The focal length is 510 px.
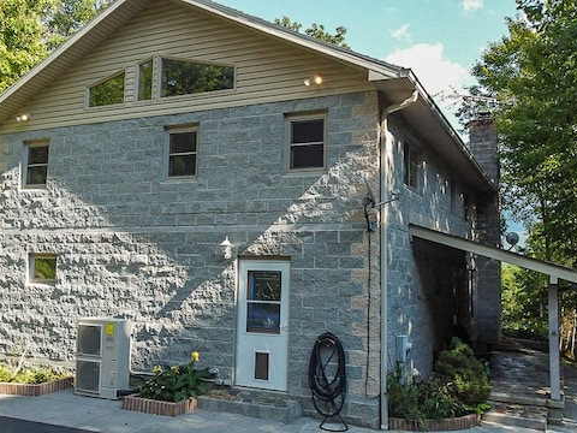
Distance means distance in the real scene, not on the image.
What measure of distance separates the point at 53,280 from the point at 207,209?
3526mm

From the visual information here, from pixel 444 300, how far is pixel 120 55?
26.4ft

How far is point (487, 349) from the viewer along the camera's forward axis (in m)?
13.8

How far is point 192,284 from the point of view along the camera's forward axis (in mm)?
8052

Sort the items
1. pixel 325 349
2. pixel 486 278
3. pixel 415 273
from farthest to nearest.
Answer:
1. pixel 486 278
2. pixel 415 273
3. pixel 325 349

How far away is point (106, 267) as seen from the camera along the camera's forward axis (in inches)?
346

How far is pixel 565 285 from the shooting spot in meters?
16.4

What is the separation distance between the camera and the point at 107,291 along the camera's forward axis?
872 centimetres

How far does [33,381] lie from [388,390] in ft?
19.1

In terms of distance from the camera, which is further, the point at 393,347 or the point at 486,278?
the point at 486,278

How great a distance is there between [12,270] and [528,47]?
513 inches

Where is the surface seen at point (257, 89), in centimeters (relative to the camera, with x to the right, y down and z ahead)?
(-48, -198, 792)

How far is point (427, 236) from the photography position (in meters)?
8.15

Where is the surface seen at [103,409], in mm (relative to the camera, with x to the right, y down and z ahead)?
(-2619, 2738, 7200)

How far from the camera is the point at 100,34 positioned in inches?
360

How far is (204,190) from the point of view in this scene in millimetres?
8170

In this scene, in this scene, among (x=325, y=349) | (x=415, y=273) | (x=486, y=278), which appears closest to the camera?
(x=325, y=349)

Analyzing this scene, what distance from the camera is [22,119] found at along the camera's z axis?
9.86 metres

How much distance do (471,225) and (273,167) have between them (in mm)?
9255

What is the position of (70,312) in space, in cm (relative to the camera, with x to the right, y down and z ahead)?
(-388, 170, 901)

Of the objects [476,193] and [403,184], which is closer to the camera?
[403,184]

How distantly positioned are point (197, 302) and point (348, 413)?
2.82 meters

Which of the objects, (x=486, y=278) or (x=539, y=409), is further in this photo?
(x=486, y=278)
